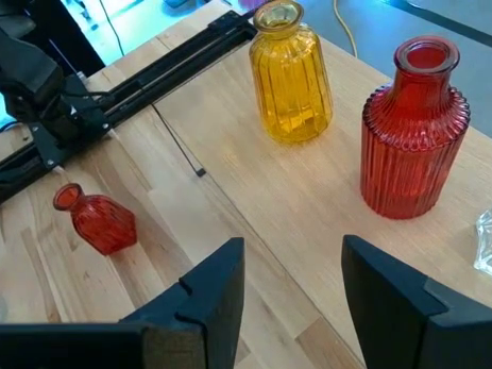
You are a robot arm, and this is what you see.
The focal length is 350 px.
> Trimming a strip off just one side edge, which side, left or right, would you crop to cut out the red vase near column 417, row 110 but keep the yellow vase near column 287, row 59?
right
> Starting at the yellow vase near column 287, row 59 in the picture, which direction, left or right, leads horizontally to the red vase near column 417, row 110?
right
